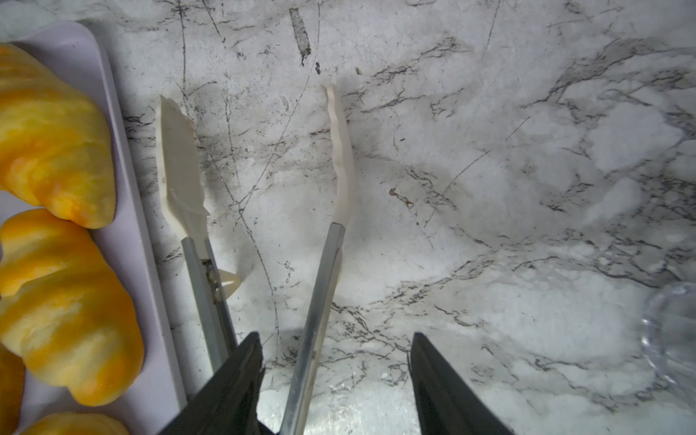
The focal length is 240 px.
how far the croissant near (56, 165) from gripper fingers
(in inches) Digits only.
7.8
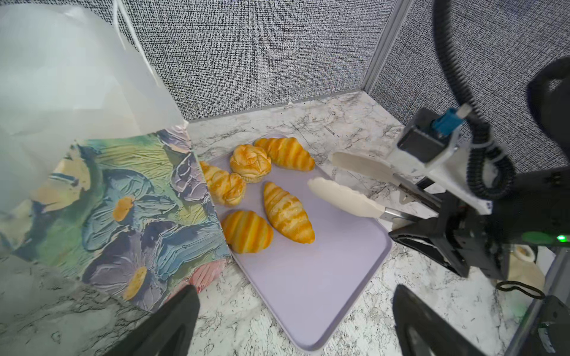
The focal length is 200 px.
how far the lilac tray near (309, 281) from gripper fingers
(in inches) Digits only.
10.6
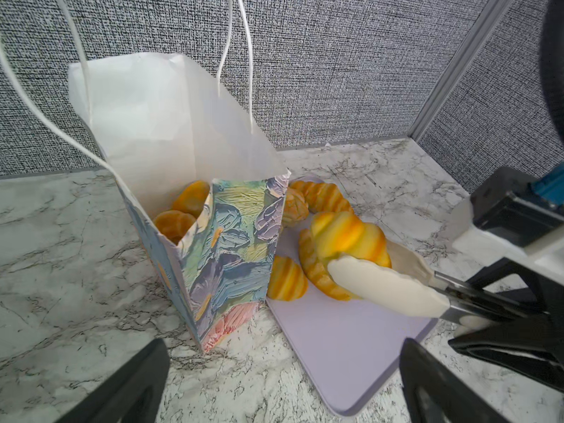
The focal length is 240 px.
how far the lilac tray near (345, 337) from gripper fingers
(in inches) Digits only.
12.8
